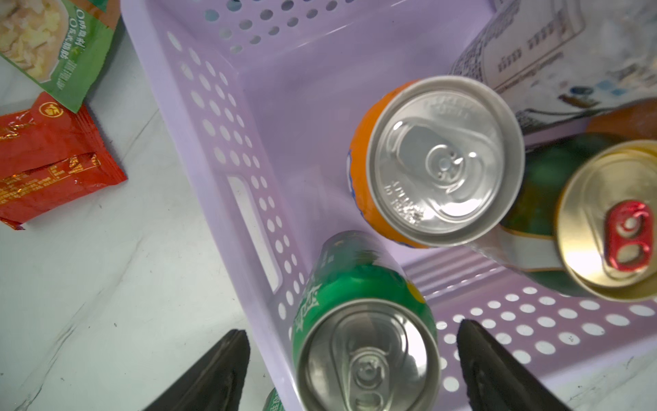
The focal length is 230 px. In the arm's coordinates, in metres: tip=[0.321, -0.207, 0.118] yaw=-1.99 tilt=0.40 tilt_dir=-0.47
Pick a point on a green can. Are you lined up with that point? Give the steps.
Green can: pixel (365, 356)
Going straight down, the gripper lands at: (336, 336)
Gap right in the image ≈ 0.011 m
Gap up in the image ≈ 0.000 m
Image right, in the arm's axes = (cos(yaw), sin(yaw)) = (cos(-1.99), sin(-1.99)) = (-0.407, -0.913)
Image up, in the arm's axes = (-sin(yaw), cos(yaw)) = (0.913, -0.407)
Move = gap right × image right + gap up × image up = 0.011 × (-0.407, -0.913) + 0.000 × (0.913, -0.407) = (-0.004, -0.010) m
New position = tip + move = (0.321, -0.207) + (-0.004, -0.010) = (0.317, -0.217) m
Distance to move = √((-0.004)² + (-0.010)²) = 0.011 m
Lined up (within 0.02 m)? 0.011 < 0.02, so yes
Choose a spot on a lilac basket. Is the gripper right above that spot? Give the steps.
Lilac basket: pixel (220, 118)
Going straight down, the gripper lands at: (336, 336)
Gap right in the image ≈ -0.066 m
Gap up in the image ≈ 0.095 m
Image right, in the arm's axes = (cos(yaw), sin(yaw)) = (cos(-1.99), sin(-1.99)) = (-0.407, -0.913)
Image up, in the arm's axes = (-sin(yaw), cos(yaw)) = (0.913, -0.407)
Move = gap right × image right + gap up × image up = -0.066 × (-0.407, -0.913) + 0.095 × (0.913, -0.407) = (0.114, 0.022) m
New position = tip + move = (0.321, -0.207) + (0.114, 0.022) = (0.435, -0.185) m
Distance to move = √(0.114² + 0.022²) = 0.116 m
Lined up (within 0.02 m)? 0.116 ≥ 0.02, so no
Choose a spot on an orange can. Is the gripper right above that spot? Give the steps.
Orange can: pixel (444, 160)
Going straight down, the gripper lands at: (336, 336)
Gap right in the image ≈ 0.037 m
Gap up in the image ≈ 0.066 m
Image right, in the arm's axes = (cos(yaw), sin(yaw)) = (cos(-1.99), sin(-1.99)) = (-0.407, -0.913)
Image up, in the arm's axes = (-sin(yaw), cos(yaw)) = (0.913, -0.407)
Move = gap right × image right + gap up × image up = 0.037 × (-0.407, -0.913) + 0.066 × (0.913, -0.407) = (0.045, -0.061) m
New position = tip + move = (0.321, -0.207) + (0.045, -0.061) = (0.366, -0.268) m
Distance to move = √(0.045² + (-0.061)²) = 0.076 m
Lined up (within 0.02 m)? 0.076 ≥ 0.02, so no
